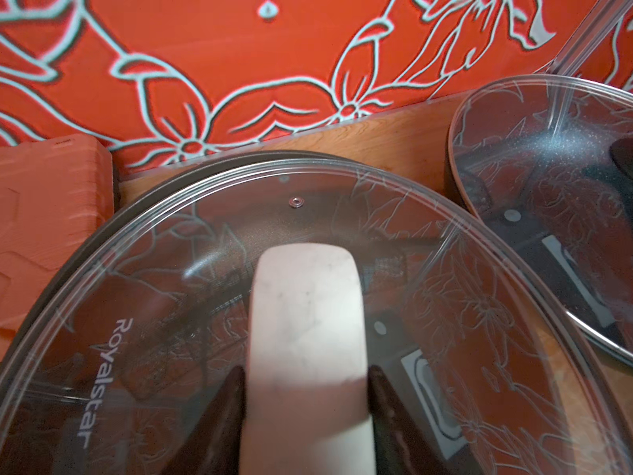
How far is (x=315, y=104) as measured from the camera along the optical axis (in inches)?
14.63

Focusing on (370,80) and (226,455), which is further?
(370,80)

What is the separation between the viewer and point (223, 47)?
27.0 cm

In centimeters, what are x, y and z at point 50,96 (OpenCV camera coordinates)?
(-25.5, -12.7, 24.0)

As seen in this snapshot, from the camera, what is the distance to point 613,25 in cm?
46.3

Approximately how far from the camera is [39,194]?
0.23 metres

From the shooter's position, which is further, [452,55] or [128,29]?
[452,55]

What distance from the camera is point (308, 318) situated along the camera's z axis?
0.305ft

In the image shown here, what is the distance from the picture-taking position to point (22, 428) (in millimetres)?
117

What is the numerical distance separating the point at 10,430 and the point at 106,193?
195mm

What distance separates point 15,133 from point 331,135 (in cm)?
34.8

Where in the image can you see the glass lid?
(167,263)

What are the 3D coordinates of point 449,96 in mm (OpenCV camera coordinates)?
(229, -229, 461)

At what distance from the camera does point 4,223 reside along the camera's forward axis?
210 millimetres

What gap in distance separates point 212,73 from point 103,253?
220 millimetres

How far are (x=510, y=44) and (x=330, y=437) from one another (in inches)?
23.46

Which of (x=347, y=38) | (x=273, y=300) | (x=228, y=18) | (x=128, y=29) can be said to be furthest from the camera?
(x=347, y=38)

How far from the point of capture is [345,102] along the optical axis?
0.39 m
